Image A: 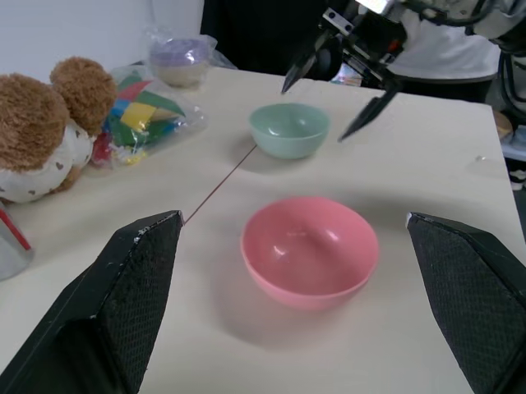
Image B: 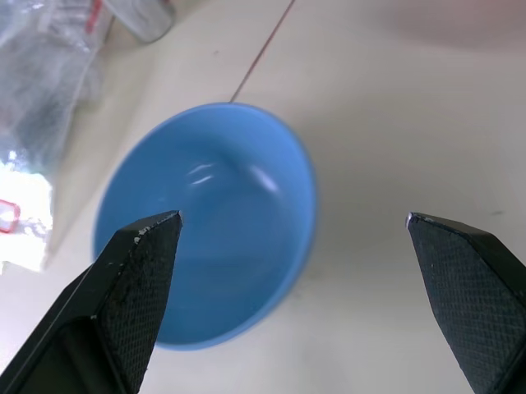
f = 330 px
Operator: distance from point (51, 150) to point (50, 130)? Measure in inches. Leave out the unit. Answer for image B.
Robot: 0.8
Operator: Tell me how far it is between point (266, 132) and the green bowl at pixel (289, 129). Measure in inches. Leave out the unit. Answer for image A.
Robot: 1.5
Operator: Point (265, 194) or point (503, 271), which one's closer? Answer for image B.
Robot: point (503, 271)
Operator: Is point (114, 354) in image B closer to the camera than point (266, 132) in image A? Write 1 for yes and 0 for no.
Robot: 1
